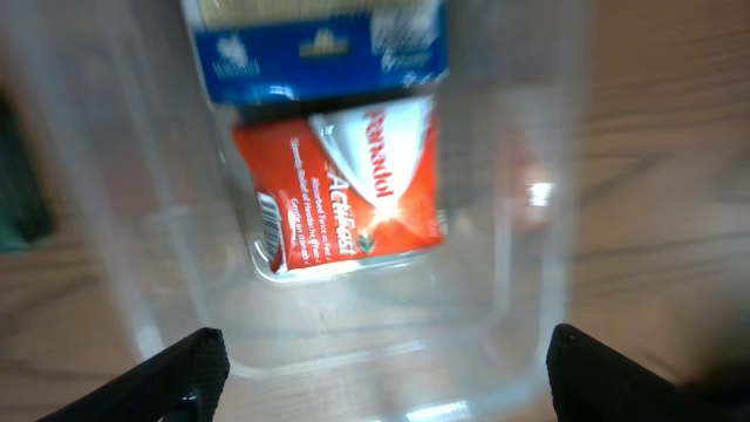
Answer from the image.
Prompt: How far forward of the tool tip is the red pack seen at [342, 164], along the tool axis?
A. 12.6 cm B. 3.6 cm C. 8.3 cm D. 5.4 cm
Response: C. 8.3 cm

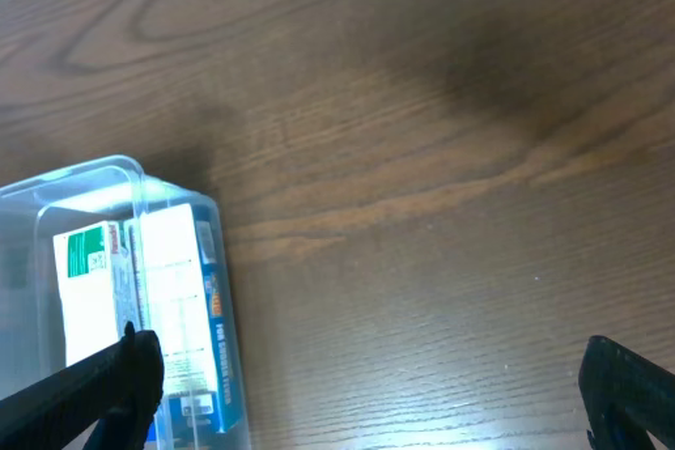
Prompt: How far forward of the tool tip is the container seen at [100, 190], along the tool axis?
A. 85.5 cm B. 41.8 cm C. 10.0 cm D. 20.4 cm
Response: D. 20.4 cm

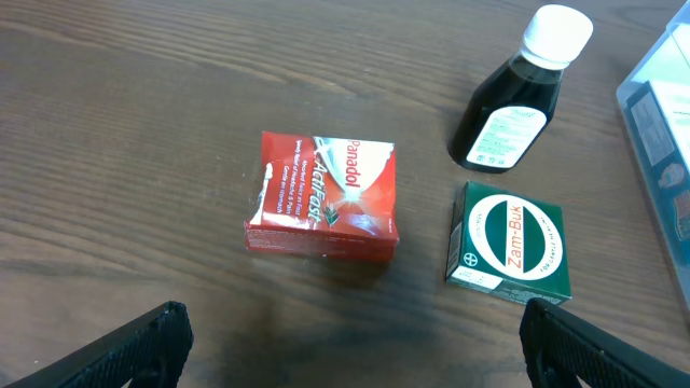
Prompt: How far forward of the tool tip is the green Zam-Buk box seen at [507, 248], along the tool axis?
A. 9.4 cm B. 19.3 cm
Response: A. 9.4 cm

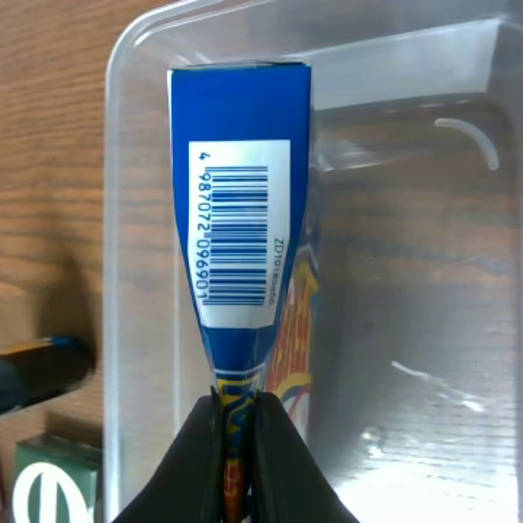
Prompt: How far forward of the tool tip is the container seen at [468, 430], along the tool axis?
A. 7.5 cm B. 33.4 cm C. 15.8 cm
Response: A. 7.5 cm

